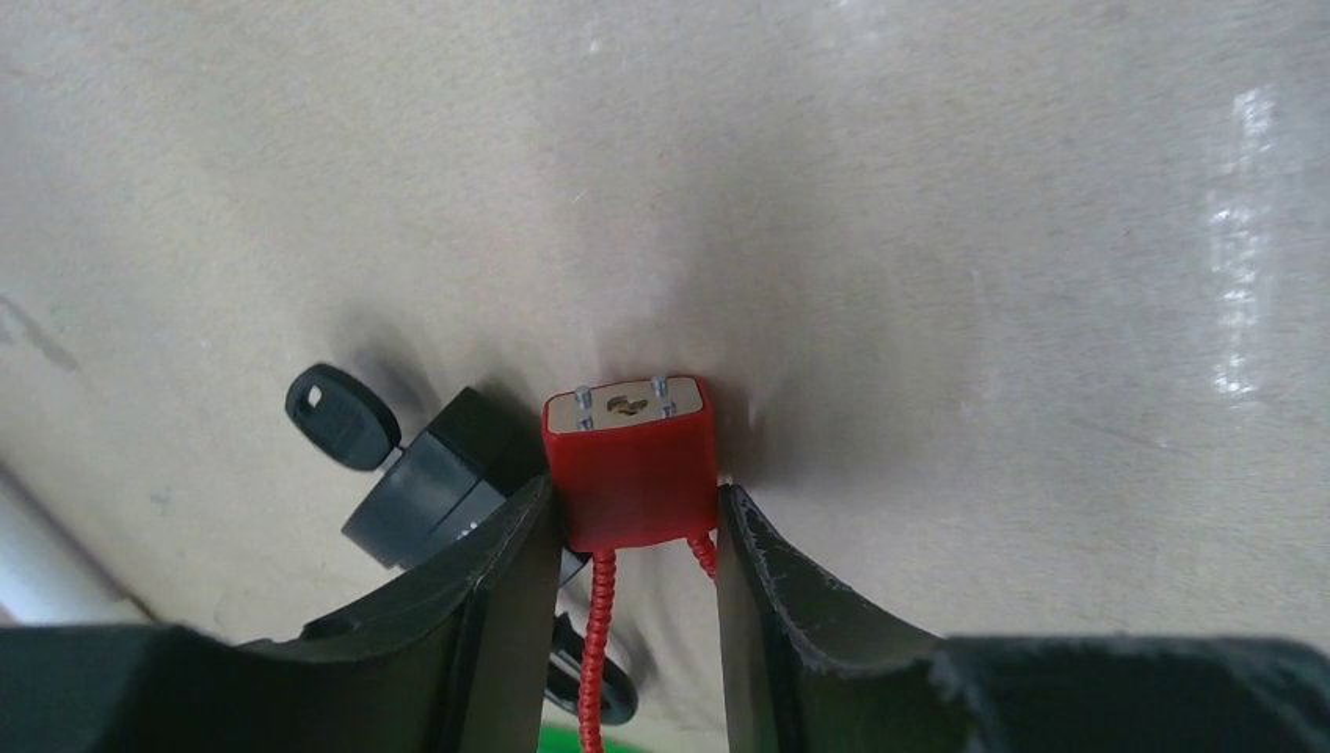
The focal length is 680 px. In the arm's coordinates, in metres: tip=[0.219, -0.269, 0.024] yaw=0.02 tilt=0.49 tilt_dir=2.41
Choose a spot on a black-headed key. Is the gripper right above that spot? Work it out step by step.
Black-headed key: at (339, 414)
Going straight down, the gripper lands at: (639, 492)
Error right in the image: about -0.078 m
Error up in the image: about 0.006 m
Image right, in the arm's axes = (cos(yaw), sin(yaw)) = (cos(0.02), sin(0.02)) = (1.000, 0.020)
Image up, in the arm's axes = (-sin(yaw), cos(yaw)) = (-0.020, 1.000)
Move = error right * image right + error up * image up = -0.078 * (1.000, 0.020) + 0.006 * (-0.020, 1.000) = (-0.078, 0.004) m
Target = tip + move = (0.219, -0.269) + (-0.078, 0.004) = (0.141, -0.265) m
Length of the move = sqrt((-0.078)^2 + 0.004^2) = 0.078 m
Lined up (within 0.02 m)? 0.078 >= 0.02, so no
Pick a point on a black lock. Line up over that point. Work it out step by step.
Black lock: at (424, 485)
Going straight down, the gripper lands at: (639, 492)
Error right in the image: about -0.049 m
Error up in the image: about -0.003 m
Image right, in the arm's axes = (cos(yaw), sin(yaw)) = (cos(0.02), sin(0.02)) = (1.000, 0.020)
Image up, in the arm's axes = (-sin(yaw), cos(yaw)) = (-0.020, 1.000)
Move = error right * image right + error up * image up = -0.049 * (1.000, 0.020) + (-0.003) * (-0.020, 1.000) = (-0.049, -0.004) m
Target = tip + move = (0.219, -0.269) + (-0.049, -0.004) = (0.170, -0.273) m
Length of the move = sqrt((-0.049)^2 + (-0.004)^2) = 0.049 m
Already lined up (within 0.02 m)? 0.049 >= 0.02, so no
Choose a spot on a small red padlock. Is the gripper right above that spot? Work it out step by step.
Small red padlock: at (632, 455)
Going straight down, the gripper lands at: (639, 492)
Error right in the image: about 0.002 m
Error up in the image: about 0.016 m
Image right, in the arm's axes = (cos(yaw), sin(yaw)) = (cos(0.02), sin(0.02)) = (1.000, 0.020)
Image up, in the arm's axes = (-sin(yaw), cos(yaw)) = (-0.020, 1.000)
Move = error right * image right + error up * image up = 0.002 * (1.000, 0.020) + 0.016 * (-0.020, 1.000) = (0.002, 0.016) m
Target = tip + move = (0.219, -0.269) + (0.002, 0.016) = (0.221, -0.253) m
Length of the move = sqrt(0.002^2 + 0.016^2) = 0.016 m
Lined up (within 0.02 m)? 0.016 < 0.02, so yes
